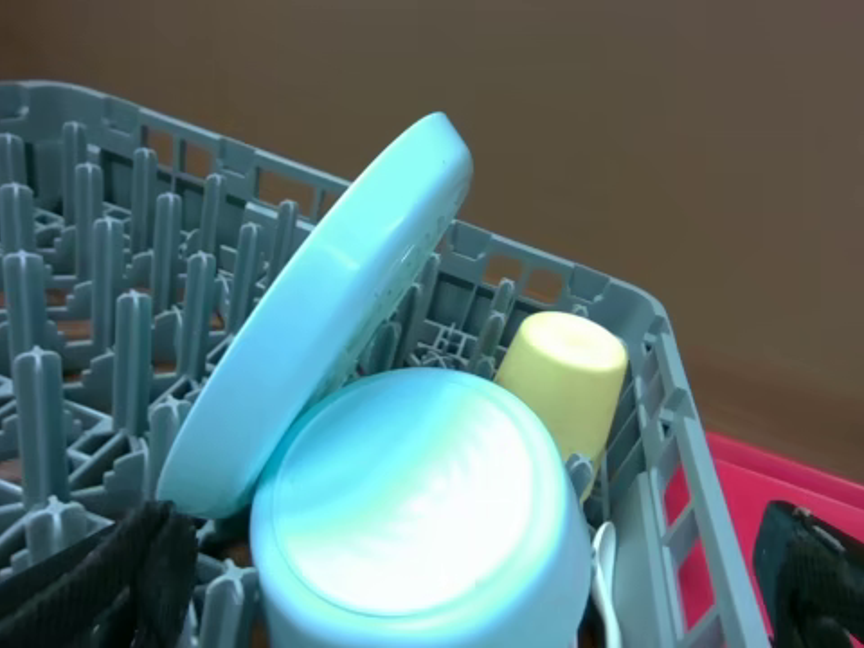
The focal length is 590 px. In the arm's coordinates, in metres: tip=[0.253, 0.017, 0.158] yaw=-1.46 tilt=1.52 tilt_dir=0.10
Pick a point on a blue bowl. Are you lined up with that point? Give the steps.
Blue bowl: pixel (422, 522)
Going straight down, the gripper lands: below the image
Offset right in the image ≈ 0.003 m
Offset up in the image ≈ 0.053 m
Image right, in the arm's axes = (cos(yaw), sin(yaw)) = (cos(-1.46), sin(-1.46)) = (0.111, -0.994)
Image up, in the arm's axes = (-sin(yaw), cos(yaw)) = (0.994, 0.111)
Move = offset right · image right + offset up · image up = 0.003 · (0.111, -0.994) + 0.053 · (0.994, 0.111) = (0.053, 0.003) m
Target = tip + move = (0.253, 0.017) + (0.053, 0.003) = (0.306, 0.020) m
Distance to move = √(0.053² + 0.003²) = 0.053 m
Lined up (within 0.02 m)? 0.053 ≥ 0.02, so no
